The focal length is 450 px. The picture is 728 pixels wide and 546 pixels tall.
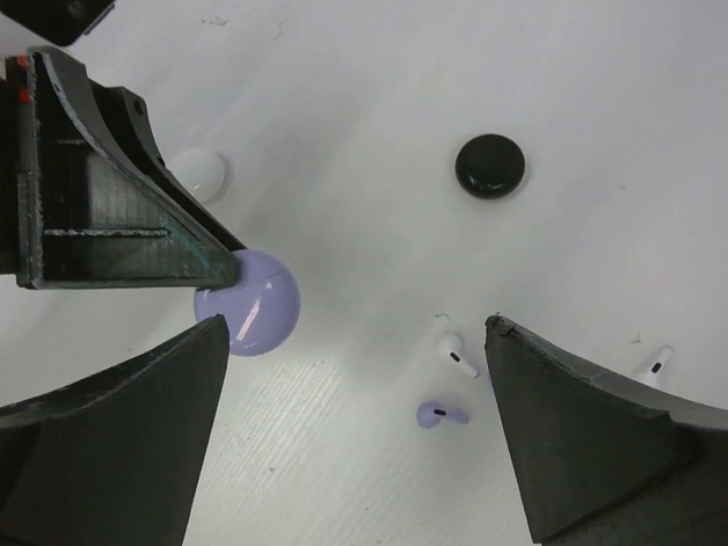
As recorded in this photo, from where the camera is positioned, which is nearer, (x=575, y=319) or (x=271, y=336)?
(x=271, y=336)

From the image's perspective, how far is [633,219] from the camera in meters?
0.311

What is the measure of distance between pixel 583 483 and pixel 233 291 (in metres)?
0.155

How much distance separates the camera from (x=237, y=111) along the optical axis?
399 mm

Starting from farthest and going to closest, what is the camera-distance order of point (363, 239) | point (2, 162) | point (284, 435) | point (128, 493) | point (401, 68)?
point (401, 68) > point (363, 239) > point (284, 435) > point (2, 162) > point (128, 493)

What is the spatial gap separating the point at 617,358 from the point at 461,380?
0.100m

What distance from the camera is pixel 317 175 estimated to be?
1.202 ft

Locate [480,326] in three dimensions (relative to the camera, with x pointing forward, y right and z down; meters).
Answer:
(0.311, 0.080, 0.037)

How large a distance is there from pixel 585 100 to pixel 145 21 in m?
0.422

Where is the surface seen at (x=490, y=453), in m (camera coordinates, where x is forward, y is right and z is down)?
(0.288, 0.081, 0.116)

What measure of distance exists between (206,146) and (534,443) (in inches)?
14.58

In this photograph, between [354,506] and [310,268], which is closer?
[354,506]

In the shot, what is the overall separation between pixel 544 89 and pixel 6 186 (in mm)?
349

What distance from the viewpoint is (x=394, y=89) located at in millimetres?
375

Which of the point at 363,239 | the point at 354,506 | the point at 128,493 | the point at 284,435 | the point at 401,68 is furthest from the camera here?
the point at 401,68

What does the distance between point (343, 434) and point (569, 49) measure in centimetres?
34.0

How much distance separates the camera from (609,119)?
0.334 metres

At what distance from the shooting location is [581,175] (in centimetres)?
32.6

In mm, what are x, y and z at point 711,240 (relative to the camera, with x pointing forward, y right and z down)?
(298, 230, -22)

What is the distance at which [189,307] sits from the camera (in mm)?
355

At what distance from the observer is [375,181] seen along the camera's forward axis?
0.356 meters

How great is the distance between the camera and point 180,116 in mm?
410
